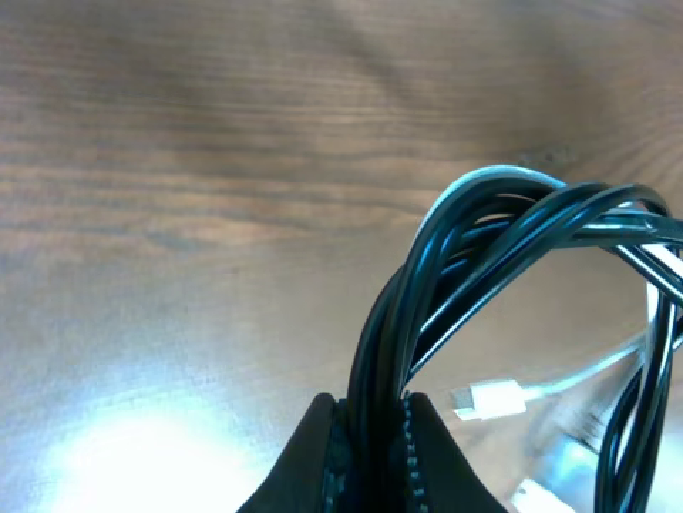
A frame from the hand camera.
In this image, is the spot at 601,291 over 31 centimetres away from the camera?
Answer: Yes.
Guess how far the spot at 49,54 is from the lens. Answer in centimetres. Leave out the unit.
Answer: 26.6
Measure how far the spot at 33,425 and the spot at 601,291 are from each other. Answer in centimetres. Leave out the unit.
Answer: 47.4
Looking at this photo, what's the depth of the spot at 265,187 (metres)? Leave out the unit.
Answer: 0.313
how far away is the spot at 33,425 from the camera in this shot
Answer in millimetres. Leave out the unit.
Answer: 257
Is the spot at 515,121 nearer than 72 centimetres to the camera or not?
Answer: Yes.
